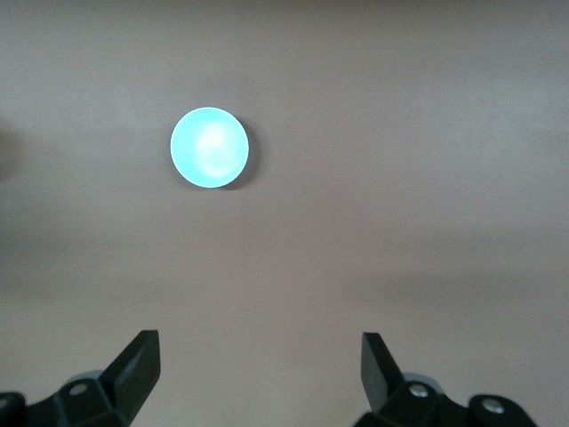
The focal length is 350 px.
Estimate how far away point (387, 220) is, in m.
0.567
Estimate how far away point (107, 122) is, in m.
0.562
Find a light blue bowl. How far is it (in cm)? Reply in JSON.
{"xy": [208, 142], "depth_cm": 55.2}
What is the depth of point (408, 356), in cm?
60.0
